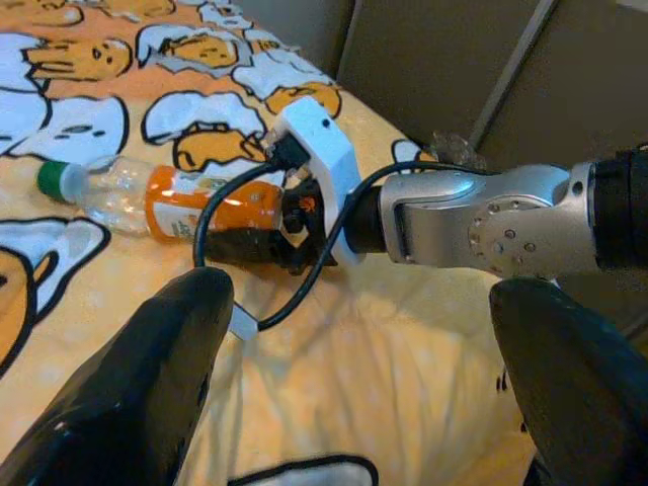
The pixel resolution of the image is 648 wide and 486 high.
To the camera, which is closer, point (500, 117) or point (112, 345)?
point (112, 345)

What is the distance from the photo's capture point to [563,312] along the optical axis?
0.257 feet

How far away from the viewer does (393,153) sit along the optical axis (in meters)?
0.518

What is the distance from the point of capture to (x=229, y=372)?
0.245 metres

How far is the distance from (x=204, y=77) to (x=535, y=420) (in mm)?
555

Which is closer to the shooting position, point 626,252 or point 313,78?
point 626,252

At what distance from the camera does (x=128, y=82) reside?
48.0cm

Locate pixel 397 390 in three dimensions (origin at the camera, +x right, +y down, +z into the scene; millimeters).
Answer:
(51, 106, 299)

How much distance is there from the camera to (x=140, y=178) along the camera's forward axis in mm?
328

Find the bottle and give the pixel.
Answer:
(182, 203)

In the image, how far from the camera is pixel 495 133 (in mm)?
1071

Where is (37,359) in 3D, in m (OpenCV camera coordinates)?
(-0.161, 0.064, 0.229)

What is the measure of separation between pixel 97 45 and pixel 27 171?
0.987 feet

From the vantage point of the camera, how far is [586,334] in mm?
72

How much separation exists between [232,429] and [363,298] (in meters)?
0.145

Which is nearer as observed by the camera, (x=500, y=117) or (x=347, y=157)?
(x=347, y=157)

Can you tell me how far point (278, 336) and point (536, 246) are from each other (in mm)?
165

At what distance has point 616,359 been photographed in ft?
0.216
